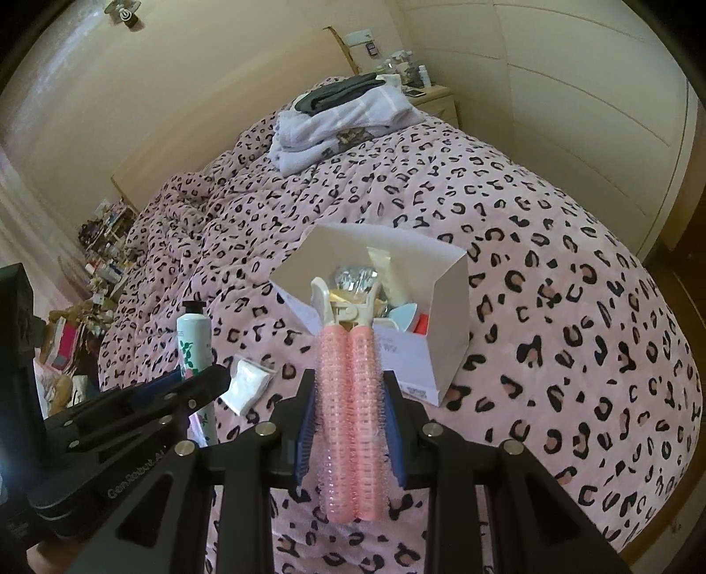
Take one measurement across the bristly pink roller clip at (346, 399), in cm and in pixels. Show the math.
True span ≈ 2.6 cm
Endpoints: (317, 400), (382, 398)
Span in the image = sqrt((382 - 317)^2 + (400 - 398)^2) = 65 px
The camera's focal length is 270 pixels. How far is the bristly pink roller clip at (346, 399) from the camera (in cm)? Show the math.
Distance = focal length * true span / span in the image = 270 * 2.6 / 65 = 10.8 cm
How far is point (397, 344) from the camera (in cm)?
22.6
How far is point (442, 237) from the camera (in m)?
0.458
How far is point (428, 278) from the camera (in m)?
0.293
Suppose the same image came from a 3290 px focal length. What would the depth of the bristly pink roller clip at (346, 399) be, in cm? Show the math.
Distance = focal length * true span / span in the image = 3290 * 2.6 / 65 = 131.6 cm
